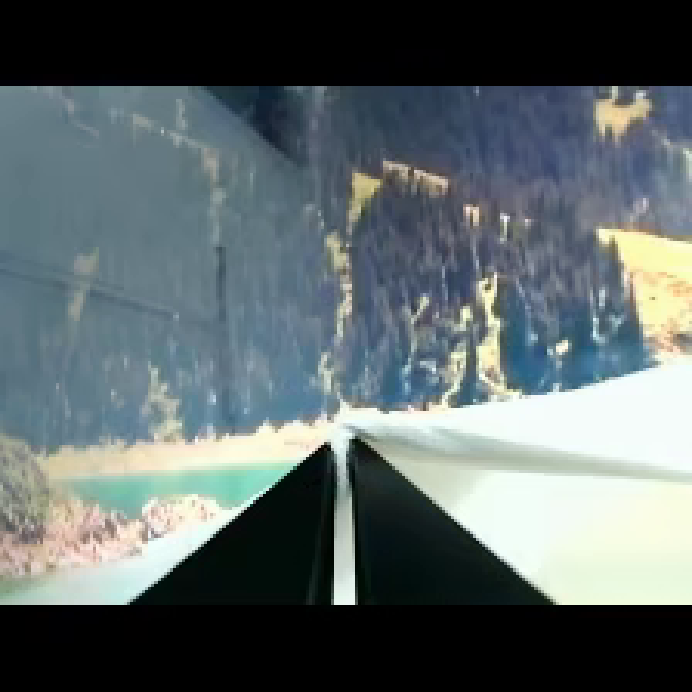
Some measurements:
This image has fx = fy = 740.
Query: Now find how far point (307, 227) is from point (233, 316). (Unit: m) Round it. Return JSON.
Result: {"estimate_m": 0.07}
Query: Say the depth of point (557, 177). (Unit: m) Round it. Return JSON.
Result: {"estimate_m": 0.37}
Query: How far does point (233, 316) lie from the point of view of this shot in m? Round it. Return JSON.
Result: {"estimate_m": 0.45}
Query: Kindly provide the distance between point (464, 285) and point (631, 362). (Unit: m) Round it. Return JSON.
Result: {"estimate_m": 0.09}
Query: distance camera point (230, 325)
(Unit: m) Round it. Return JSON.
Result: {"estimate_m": 0.45}
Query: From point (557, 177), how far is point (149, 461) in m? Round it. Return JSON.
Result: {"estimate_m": 0.28}
